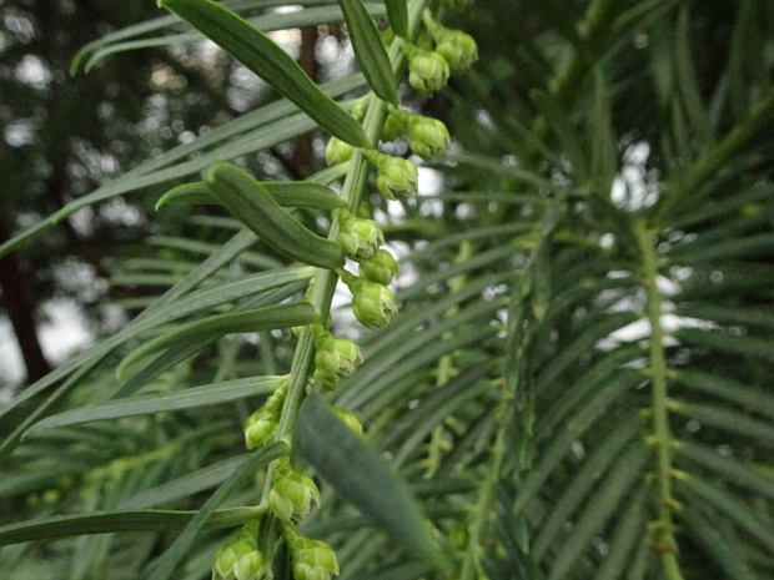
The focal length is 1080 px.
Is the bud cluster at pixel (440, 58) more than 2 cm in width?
no
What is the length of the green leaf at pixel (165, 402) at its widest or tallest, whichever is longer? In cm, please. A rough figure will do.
3
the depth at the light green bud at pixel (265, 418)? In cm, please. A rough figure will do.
14
